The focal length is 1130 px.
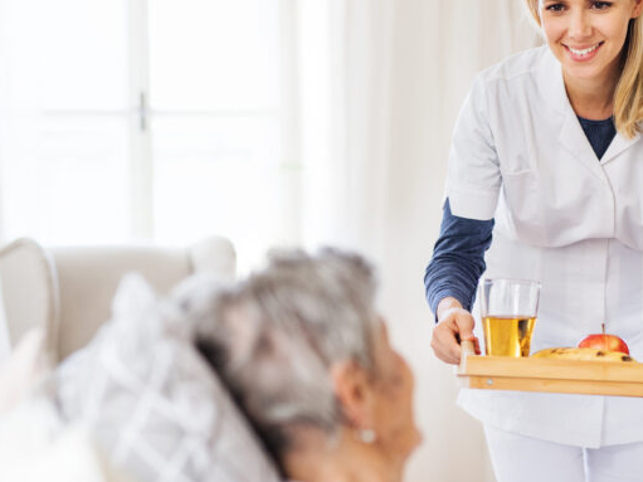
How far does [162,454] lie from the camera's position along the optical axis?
0.99 meters

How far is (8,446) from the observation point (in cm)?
99

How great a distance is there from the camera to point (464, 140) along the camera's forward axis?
199 centimetres

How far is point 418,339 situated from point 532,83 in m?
2.07

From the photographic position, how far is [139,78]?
4103 mm

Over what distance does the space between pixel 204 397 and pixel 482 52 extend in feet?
10.2

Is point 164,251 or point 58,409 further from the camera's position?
point 164,251

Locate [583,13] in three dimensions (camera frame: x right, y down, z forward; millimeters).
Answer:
(422, -368, 1800)

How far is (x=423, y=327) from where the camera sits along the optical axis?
3973 mm

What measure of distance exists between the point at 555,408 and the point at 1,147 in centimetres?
248

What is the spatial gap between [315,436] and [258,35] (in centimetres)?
319

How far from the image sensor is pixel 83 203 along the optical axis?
4.09 metres

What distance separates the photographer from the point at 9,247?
9.86 feet

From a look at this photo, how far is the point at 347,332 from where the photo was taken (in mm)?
1119

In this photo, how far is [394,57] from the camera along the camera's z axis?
395 cm

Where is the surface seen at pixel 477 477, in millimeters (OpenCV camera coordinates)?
(556, 844, 3970)

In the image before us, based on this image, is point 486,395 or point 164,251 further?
point 164,251

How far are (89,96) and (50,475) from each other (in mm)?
3367

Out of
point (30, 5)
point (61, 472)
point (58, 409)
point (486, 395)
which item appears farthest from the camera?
point (30, 5)

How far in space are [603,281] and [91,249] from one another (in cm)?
164

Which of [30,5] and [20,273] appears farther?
[30,5]

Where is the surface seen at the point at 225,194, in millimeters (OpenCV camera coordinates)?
(-347, -169, 4152)

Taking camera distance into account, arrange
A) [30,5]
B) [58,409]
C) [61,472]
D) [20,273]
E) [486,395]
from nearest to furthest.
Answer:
[61,472] → [58,409] → [486,395] → [20,273] → [30,5]
